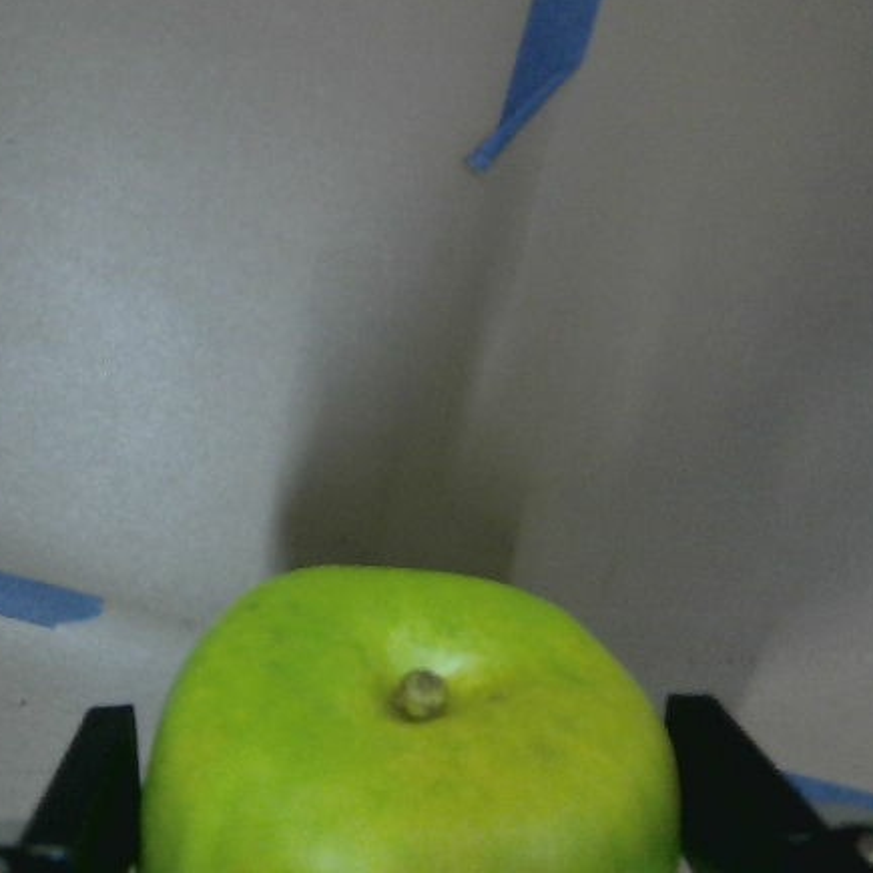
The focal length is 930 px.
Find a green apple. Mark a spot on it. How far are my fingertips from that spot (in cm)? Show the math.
Where the fingertips would meet: at (396, 729), depth ~ 16.0 cm
Green apple: at (370, 721), depth ~ 12.2 cm
Forward = object depth - fingertip depth = 12.2 - 16.0 = -3.8 cm
Right of the fingertips ~ -0.6 cm
Down from the fingertips ~ -1.5 cm
Straight-line distance = sqrt(forward**2 + right**2 + down**2) = sqrt((-3.8)**2 + (-0.6)**2 + (-1.5)**2) = 4.1 cm
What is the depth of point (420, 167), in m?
0.148
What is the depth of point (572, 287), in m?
0.151
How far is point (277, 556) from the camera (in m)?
0.174
